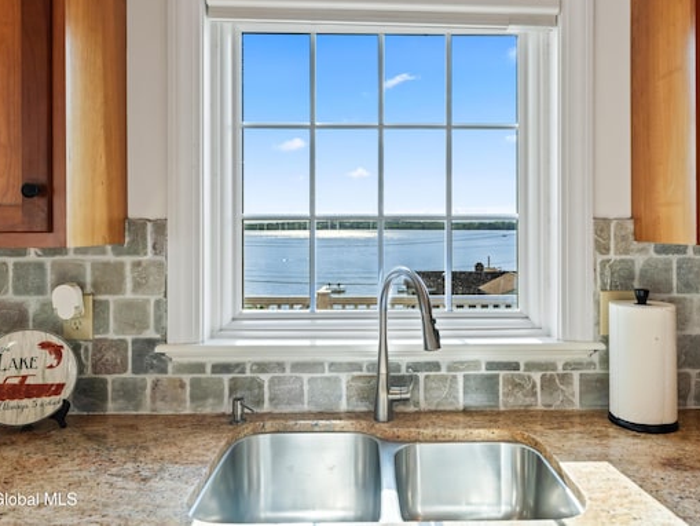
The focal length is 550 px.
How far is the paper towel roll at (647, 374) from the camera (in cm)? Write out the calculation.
Endpoints: (647, 300), (646, 431)
Real size ≈ 32.6 cm
Size in pixels = √((647 − 646)² + (431 − 300)²) = 131 px
Depth = focal length × real size ÷ size in pixels = 550 × 32.6 ÷ 131 = 136.9 cm
